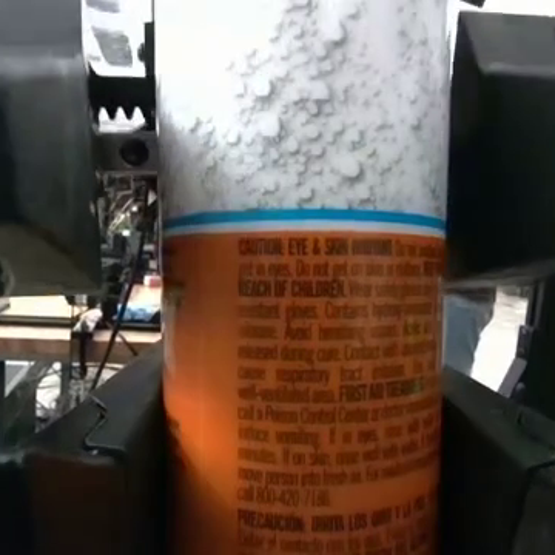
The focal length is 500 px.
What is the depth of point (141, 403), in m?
0.075
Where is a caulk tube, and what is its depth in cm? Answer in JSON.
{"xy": [302, 82], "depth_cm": 6.5}
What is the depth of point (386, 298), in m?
0.067
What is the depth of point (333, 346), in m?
0.065
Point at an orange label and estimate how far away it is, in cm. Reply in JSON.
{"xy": [302, 309], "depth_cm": 6.5}
